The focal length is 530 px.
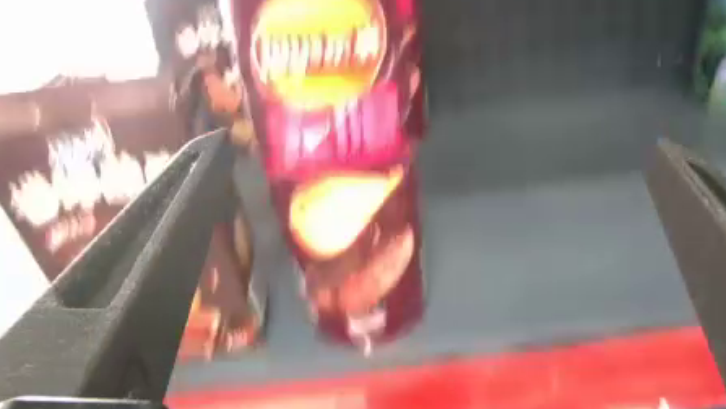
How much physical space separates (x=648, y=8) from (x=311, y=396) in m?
0.45

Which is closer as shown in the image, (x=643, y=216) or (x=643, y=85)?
(x=643, y=216)

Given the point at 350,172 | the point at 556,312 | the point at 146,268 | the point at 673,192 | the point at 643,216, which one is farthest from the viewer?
the point at 643,216

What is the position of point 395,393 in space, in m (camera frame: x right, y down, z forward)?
(0.017, 0.093, 0.265)

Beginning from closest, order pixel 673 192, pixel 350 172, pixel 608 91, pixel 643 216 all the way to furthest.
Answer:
1. pixel 673 192
2. pixel 350 172
3. pixel 643 216
4. pixel 608 91

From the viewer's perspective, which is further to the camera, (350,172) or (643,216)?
(643,216)

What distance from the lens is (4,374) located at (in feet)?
0.23

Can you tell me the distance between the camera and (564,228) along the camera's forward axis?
329 millimetres

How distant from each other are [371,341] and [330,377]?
26mm

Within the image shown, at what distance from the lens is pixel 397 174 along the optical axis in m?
0.24

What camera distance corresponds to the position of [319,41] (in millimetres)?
200

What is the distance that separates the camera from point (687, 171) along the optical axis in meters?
0.10

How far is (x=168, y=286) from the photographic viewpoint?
92 mm

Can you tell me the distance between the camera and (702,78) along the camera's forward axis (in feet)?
1.48

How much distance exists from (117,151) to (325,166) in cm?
9.2

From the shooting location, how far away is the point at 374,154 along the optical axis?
0.23m

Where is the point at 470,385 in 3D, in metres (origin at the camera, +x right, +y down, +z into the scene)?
(0.053, 0.089, 0.263)

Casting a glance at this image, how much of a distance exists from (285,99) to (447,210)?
0.591ft

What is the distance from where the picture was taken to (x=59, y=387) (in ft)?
0.22

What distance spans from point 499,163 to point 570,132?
8.1 cm

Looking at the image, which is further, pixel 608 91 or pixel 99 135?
pixel 608 91

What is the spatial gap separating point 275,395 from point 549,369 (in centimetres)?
13.7

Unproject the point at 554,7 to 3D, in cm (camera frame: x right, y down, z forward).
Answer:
(17.4, -17.9, 46.4)
